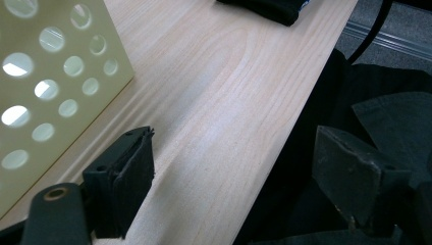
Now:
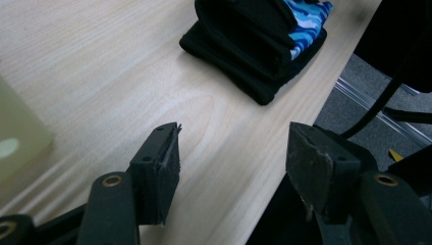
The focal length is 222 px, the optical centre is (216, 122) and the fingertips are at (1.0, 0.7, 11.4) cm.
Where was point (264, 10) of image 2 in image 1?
out of view
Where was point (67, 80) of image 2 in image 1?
[135, 38]
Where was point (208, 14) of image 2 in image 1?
out of view
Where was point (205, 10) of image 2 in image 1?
out of view
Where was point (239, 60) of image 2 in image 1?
out of view
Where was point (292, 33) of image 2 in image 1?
out of view
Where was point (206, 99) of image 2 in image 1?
[240, 30]
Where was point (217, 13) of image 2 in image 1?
out of view
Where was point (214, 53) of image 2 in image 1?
out of view
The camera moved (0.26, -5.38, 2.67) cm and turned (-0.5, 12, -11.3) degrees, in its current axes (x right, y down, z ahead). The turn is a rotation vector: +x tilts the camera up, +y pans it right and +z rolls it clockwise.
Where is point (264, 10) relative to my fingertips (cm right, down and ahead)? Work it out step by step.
In image 1: out of view, so can't triangulate
Depth by eye ≈ 13.7 cm
Right of the camera = (x - centre x) · depth / focal length = (264 - 216) · 13.7 / 222 = 3.0 cm
Down from the camera = (y - centre y) · depth / focal length = (10 - 122) · 13.7 / 222 = -6.9 cm
Offset = (right, down, depth) - fingertips = (3.0, -6.9, 13.7) - (1.0, 0.7, 11.4) = (2.0, -7.6, 2.3) cm
Between the fingers? no
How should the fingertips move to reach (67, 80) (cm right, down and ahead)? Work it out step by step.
In image 1: (135, 38)
Lens distortion: small
Without the rotation = (135, 38) rotated by (0.5, -12, 11.3) degrees = (98, 7)
Parallax in y = 7 - 80 = -73 px
Pixels from centre = 7 - 122 = -115 px
Depth = (focal length · move down - pixels from centre · move ahead) / parallax = (222 · (-5.38) - (-115) · 2.67) / (-73) = (-1194.36 - (-307.05)) / (-73) = -887.31 / (-73) = 12.2 cm
Right of the camera = (x - centre x) · depth / focal length = (67 - 216) · 12.2 / 222 = -8.2 cm
Down from the camera = (y - centre y) · depth / focal length = (80 - 122) · 12.2 / 222 = -2.3 cm
Offset = (right, down, depth) - fingertips = (-8.2, -2.3, 12.2) - (1.0, 0.7, 11.4) = (-9.2, -3.0, 0.8) cm
Between the fingers? no
